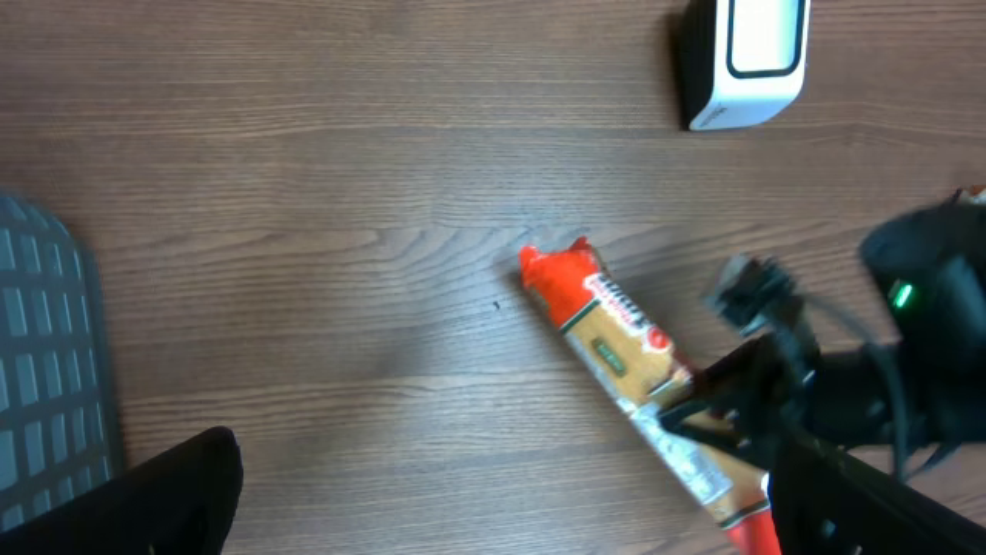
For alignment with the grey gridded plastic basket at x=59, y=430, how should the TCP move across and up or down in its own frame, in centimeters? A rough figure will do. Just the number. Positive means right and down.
[-25, 13]

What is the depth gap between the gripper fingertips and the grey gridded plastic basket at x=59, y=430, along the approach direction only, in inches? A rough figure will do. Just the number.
6

